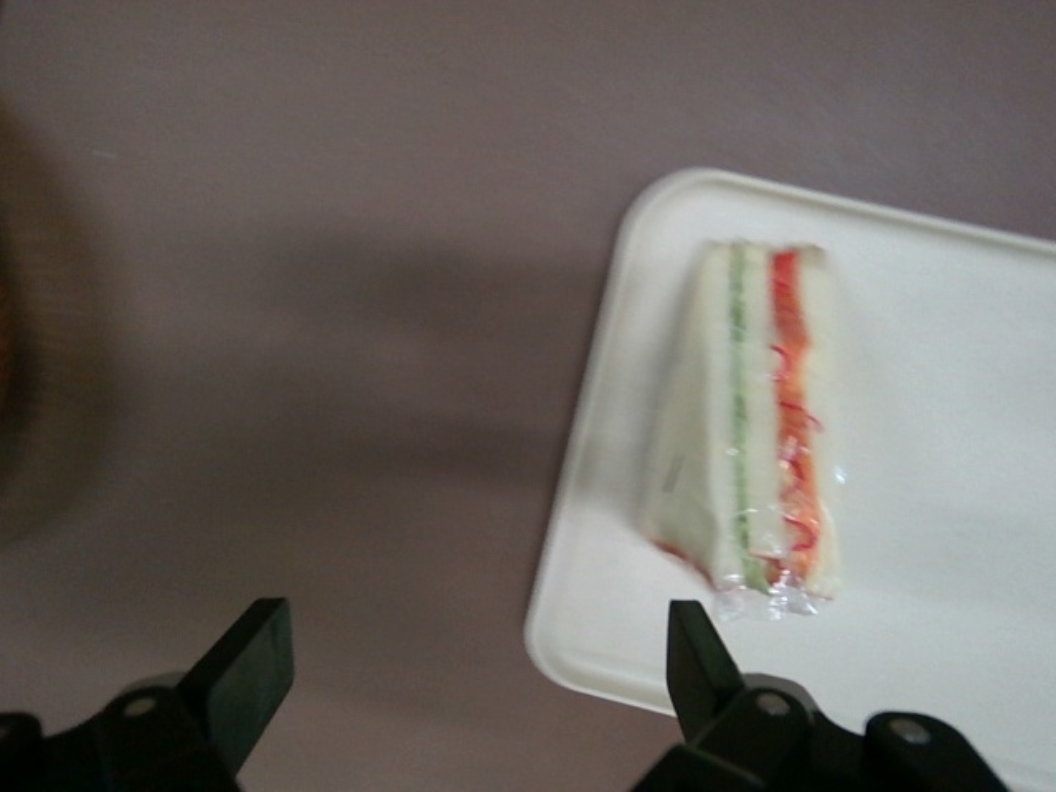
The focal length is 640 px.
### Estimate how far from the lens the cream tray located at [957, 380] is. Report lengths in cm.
28.3 centimeters.

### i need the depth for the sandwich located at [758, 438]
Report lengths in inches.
9.0 inches.

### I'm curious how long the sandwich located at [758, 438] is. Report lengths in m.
0.151 meters.

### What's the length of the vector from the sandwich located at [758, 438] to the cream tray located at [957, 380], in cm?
12.4 centimeters.

